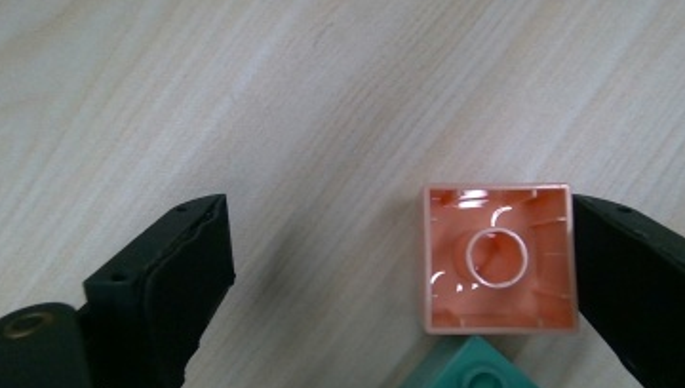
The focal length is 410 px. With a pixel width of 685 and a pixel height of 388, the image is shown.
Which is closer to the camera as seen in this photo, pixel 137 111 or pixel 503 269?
pixel 503 269

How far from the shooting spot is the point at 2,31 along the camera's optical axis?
130 mm

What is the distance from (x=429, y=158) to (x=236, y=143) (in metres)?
0.06

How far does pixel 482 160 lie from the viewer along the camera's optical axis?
0.11 metres

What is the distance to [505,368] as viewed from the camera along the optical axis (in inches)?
3.38

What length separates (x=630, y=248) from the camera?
0.07m

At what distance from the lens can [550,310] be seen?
86 mm

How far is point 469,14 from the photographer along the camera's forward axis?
11.9cm

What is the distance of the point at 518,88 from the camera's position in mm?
115

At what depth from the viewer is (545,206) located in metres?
0.10

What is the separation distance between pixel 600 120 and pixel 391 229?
6.6 cm

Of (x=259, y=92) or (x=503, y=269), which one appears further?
(x=259, y=92)

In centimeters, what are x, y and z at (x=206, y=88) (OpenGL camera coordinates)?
(-4.0, 3.1, -12.2)

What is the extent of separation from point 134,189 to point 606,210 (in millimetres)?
119

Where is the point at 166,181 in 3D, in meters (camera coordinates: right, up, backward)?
(-0.050, 0.004, -0.120)

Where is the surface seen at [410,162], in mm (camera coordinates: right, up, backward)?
(19, 9, -114)

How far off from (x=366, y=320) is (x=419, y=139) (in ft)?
0.17

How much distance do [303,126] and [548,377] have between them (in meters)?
0.09

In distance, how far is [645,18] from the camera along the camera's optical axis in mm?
114

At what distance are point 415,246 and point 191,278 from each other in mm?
59

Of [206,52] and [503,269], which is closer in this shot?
[503,269]
